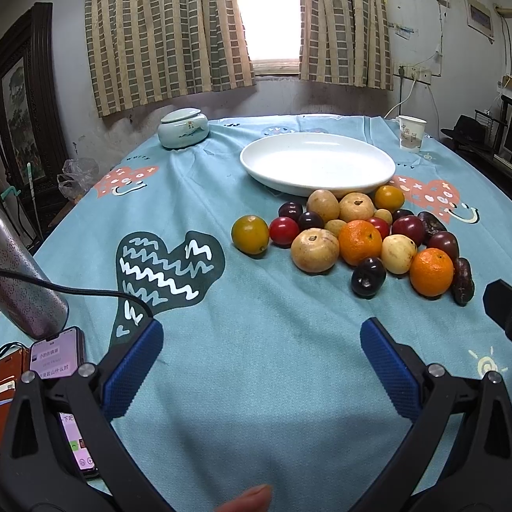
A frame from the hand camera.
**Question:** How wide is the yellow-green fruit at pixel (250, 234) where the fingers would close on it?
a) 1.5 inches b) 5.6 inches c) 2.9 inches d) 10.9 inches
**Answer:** a

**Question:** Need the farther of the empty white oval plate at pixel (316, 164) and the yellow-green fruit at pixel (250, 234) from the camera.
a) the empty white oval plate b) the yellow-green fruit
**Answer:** a

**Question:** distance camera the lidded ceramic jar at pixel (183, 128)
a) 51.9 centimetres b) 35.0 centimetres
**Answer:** a

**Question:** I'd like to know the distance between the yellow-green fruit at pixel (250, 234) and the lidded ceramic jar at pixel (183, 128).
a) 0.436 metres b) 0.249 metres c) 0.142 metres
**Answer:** a

